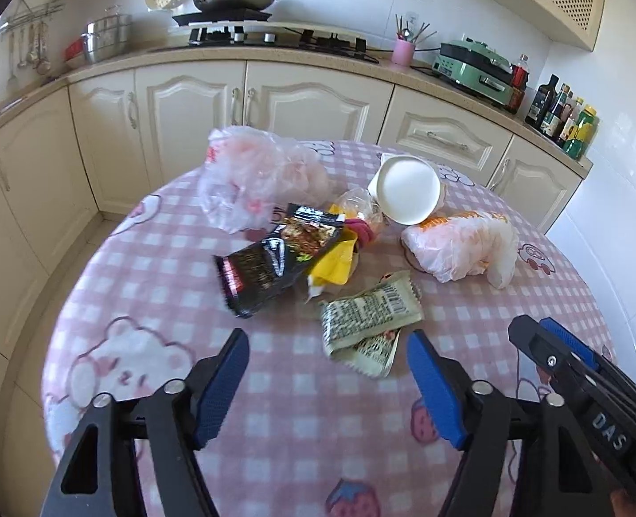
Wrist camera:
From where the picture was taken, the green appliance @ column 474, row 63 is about 23.8 inches away.
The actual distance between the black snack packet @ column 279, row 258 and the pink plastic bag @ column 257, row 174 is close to 2.9 inches.
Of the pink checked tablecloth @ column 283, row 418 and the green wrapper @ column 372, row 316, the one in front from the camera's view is the pink checked tablecloth.
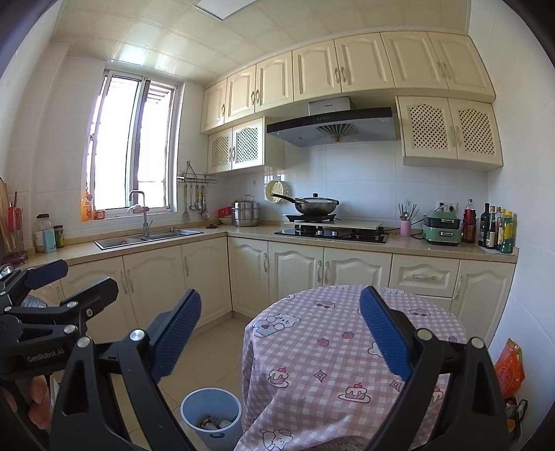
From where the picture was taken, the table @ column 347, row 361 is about 14.1 inches away.
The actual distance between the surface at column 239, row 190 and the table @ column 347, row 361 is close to 85.2 inches.
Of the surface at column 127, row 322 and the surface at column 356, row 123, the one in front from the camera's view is the surface at column 127, row 322.
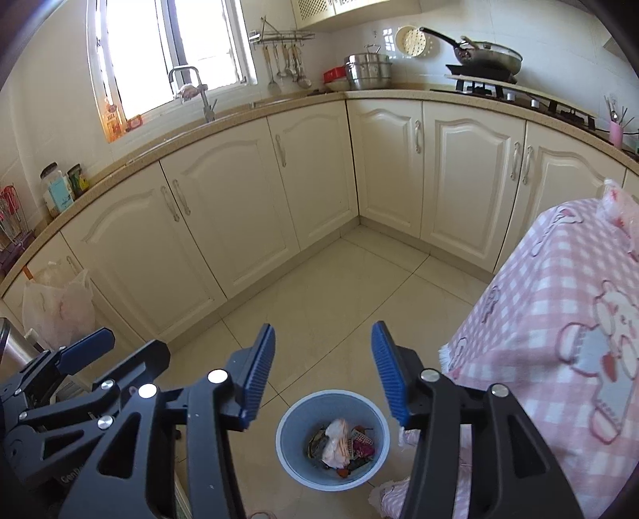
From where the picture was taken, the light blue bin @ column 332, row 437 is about 22.0 inches away.
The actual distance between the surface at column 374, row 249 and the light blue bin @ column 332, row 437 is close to 37.3 inches.
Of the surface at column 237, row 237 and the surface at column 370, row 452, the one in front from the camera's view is the surface at column 370, row 452.
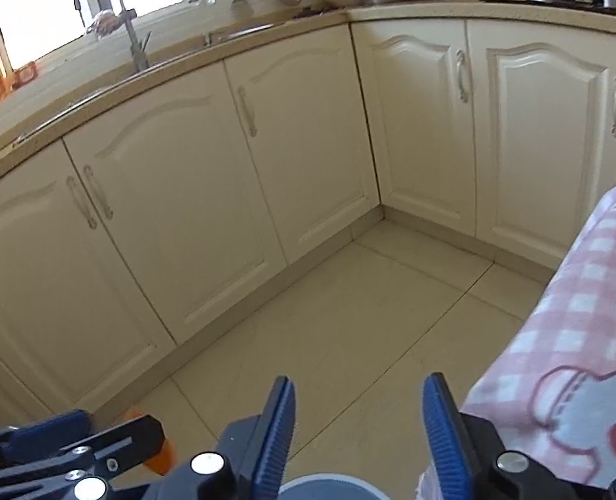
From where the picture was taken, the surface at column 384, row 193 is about 56.5 inches away.
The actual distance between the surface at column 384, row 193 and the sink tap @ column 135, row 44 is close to 40.5 inches.
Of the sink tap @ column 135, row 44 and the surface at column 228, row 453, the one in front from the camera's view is the surface at column 228, row 453.
